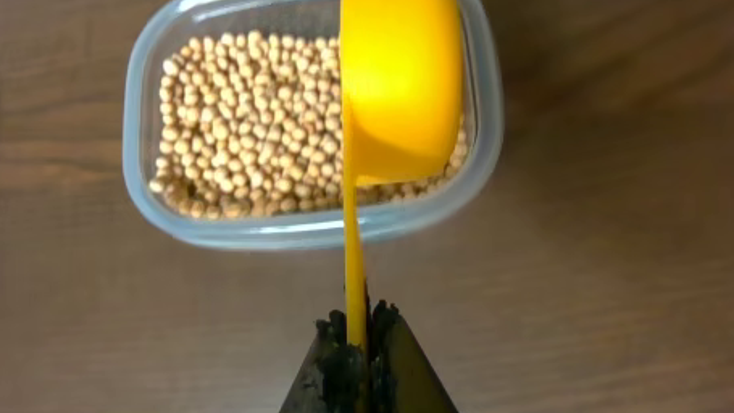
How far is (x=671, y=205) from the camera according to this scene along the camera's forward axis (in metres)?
0.250

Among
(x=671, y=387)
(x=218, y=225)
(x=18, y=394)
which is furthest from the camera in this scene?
(x=18, y=394)

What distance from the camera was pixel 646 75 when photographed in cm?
26.2

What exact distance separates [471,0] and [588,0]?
0.104 m

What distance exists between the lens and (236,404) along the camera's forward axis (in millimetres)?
270

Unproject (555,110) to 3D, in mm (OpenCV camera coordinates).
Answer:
(96, -49, 266)

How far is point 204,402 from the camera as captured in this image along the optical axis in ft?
0.895

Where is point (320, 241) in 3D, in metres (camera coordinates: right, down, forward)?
(-0.019, 0.013, 0.207)

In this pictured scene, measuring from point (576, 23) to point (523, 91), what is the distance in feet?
0.153

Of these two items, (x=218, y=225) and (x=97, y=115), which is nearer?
(x=218, y=225)

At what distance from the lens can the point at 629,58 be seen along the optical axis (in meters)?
0.265

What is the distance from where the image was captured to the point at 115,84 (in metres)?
0.316

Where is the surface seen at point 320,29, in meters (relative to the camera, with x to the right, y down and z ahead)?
(-0.022, -0.084, 0.244)

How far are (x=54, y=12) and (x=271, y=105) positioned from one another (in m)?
0.208

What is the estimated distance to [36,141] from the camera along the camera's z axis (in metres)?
0.319

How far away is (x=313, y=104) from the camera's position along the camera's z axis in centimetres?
24.0

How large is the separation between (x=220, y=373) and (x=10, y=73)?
9.63 inches

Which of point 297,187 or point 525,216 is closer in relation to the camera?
point 297,187

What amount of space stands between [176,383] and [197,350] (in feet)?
0.065

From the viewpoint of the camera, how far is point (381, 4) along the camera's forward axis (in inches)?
4.86

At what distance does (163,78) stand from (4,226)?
0.541ft

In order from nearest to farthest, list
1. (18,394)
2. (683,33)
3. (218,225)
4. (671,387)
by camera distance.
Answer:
(218,225) → (671,387) → (683,33) → (18,394)

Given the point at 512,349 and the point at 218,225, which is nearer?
the point at 218,225
